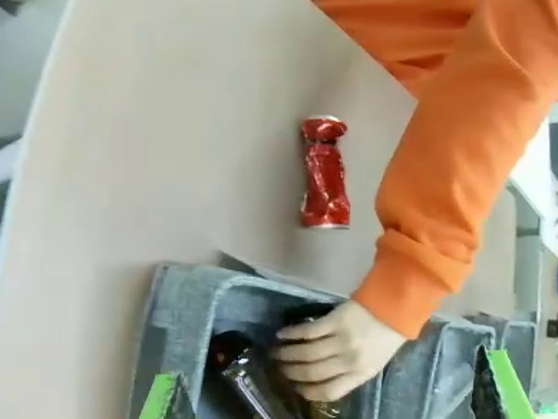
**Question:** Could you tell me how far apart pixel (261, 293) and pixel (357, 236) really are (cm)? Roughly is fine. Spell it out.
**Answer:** twenty-one centimetres

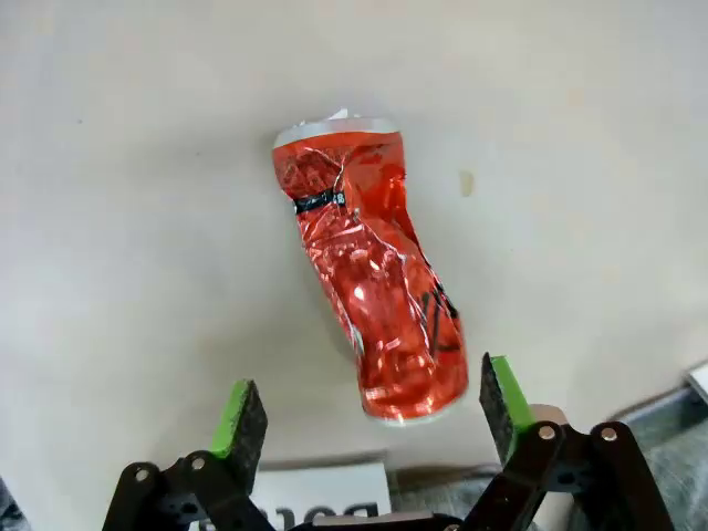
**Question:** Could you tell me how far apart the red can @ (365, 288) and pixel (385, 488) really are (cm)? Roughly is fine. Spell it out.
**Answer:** twelve centimetres

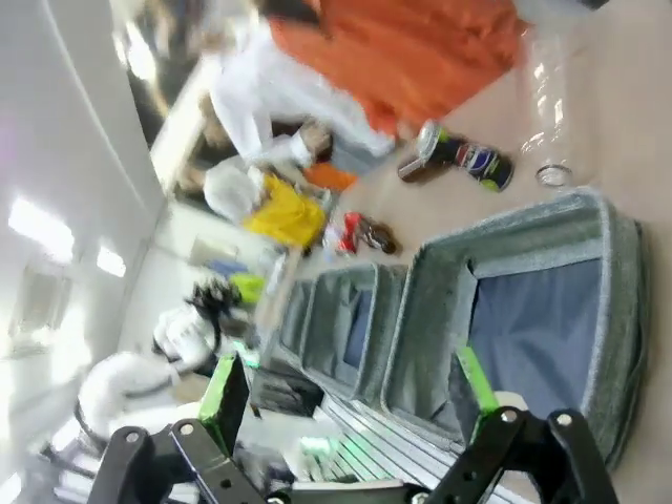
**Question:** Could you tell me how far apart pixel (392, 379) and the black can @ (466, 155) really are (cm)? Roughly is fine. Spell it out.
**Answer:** thirty centimetres

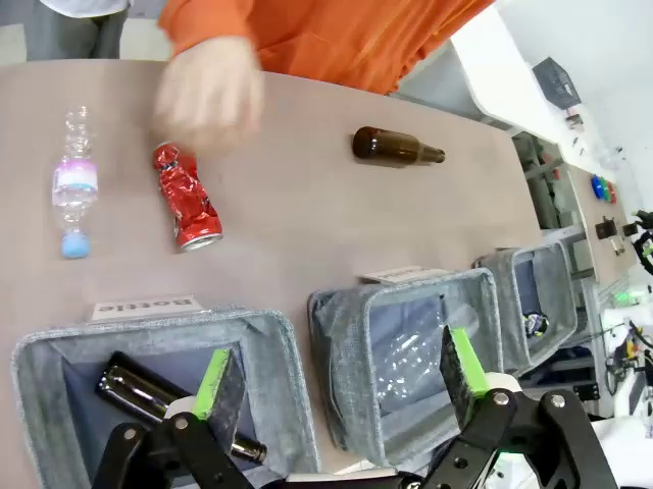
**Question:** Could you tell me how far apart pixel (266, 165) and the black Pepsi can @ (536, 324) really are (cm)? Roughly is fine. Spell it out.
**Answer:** sixty-two centimetres

